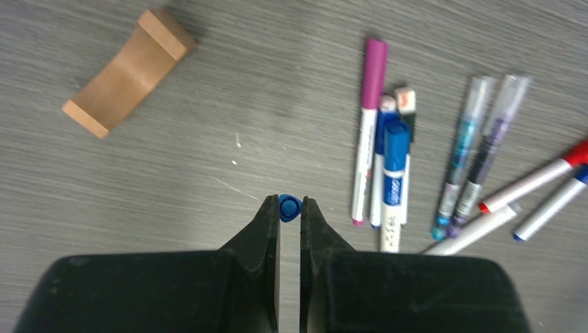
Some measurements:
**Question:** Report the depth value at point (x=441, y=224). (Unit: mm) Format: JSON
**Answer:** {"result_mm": 254}

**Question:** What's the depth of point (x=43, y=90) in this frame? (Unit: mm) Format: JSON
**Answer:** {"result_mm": 178}

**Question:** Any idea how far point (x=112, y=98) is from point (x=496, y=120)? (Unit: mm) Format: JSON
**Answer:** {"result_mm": 251}

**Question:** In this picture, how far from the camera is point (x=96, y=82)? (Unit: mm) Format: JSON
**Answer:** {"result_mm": 167}

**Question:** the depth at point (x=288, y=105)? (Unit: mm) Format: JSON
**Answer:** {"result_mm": 197}

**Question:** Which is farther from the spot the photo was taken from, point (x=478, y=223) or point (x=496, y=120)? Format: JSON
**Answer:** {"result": "point (x=478, y=223)"}

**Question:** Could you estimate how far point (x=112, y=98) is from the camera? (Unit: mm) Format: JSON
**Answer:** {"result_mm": 170}

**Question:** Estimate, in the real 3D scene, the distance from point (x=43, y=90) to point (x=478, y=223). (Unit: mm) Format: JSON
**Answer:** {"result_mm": 337}

